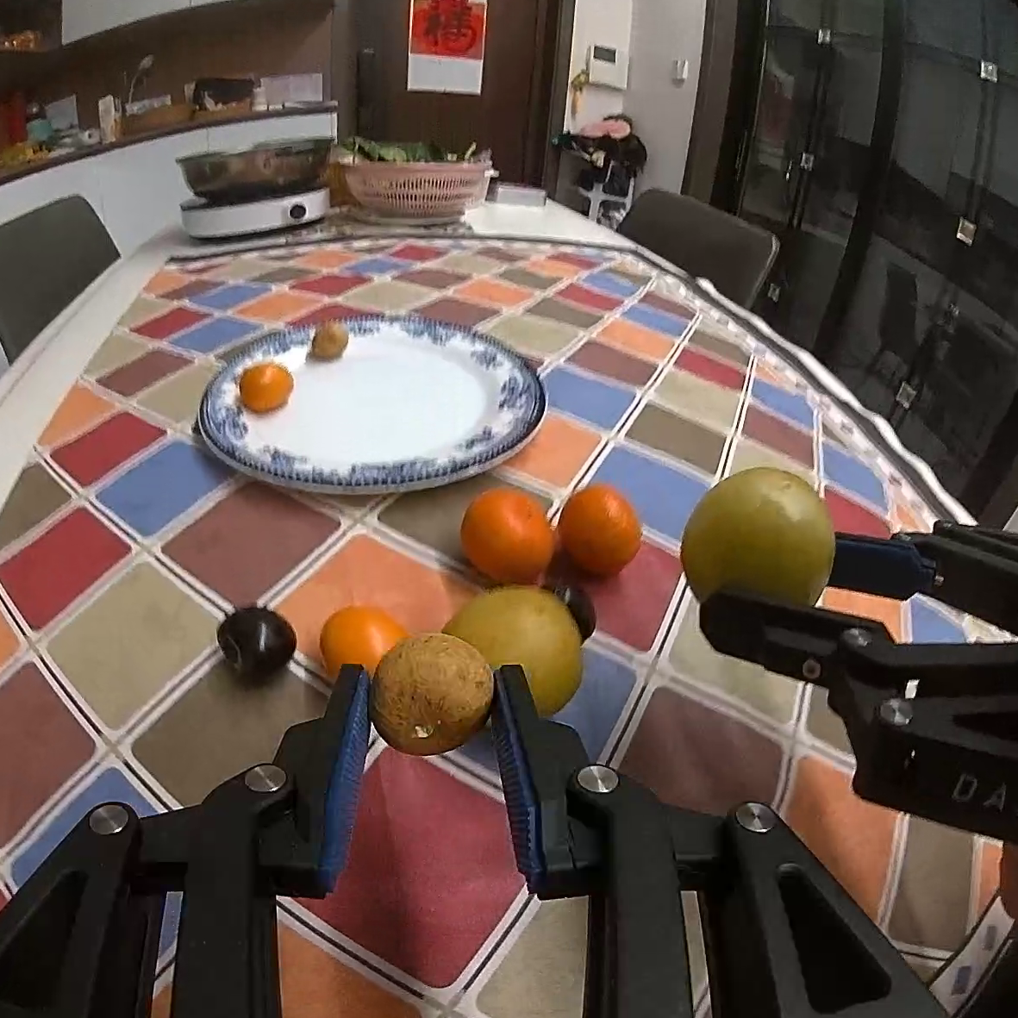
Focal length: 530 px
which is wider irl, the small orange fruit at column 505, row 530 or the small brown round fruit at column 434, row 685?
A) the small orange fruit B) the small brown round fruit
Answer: A) the small orange fruit
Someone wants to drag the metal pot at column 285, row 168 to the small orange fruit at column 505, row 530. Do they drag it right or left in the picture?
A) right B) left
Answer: A) right
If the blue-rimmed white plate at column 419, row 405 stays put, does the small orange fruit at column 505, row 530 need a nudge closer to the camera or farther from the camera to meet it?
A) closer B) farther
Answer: B) farther
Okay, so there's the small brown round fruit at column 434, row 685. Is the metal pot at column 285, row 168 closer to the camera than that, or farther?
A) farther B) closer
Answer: A) farther
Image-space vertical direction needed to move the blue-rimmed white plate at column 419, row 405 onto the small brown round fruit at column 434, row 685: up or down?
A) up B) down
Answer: B) down
